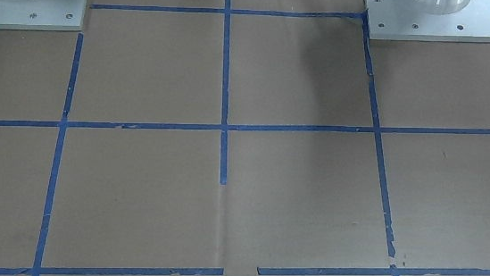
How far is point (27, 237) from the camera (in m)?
0.865
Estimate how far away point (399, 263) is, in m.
0.870
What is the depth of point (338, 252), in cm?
87.1
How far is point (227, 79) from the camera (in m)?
1.016
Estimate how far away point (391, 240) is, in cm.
89.1
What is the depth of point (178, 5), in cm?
109.6
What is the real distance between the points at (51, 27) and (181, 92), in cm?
26.0
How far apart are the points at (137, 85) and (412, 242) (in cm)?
49.5
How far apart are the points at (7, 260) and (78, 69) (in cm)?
33.9
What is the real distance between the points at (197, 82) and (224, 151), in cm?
13.9
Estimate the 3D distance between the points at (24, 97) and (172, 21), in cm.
27.8
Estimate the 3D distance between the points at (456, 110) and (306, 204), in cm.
30.5
